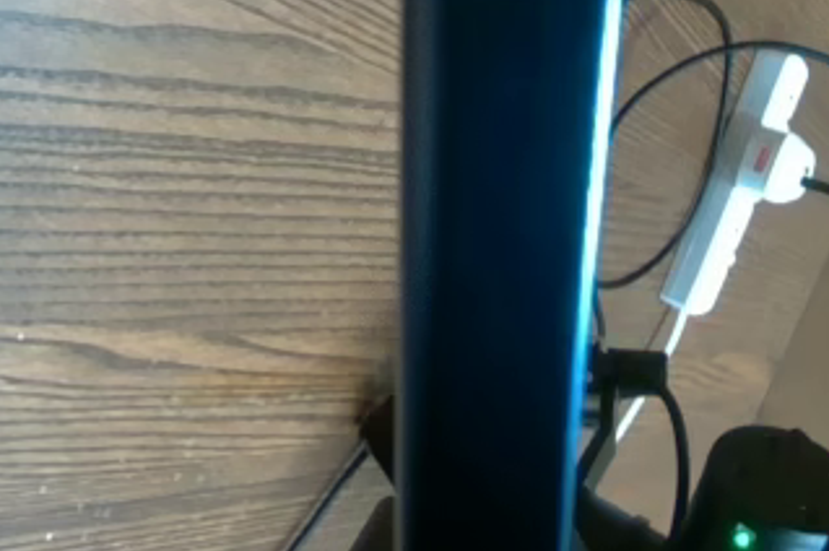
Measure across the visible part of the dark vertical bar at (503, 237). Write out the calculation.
True size ≈ 1.1 cm
Opposite edges: (404, 234), (593, 240)
Apparent size = √((593 - 404)² + (240 - 234)²) = 189 px
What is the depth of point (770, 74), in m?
0.623
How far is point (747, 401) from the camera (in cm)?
96.5
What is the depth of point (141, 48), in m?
0.268
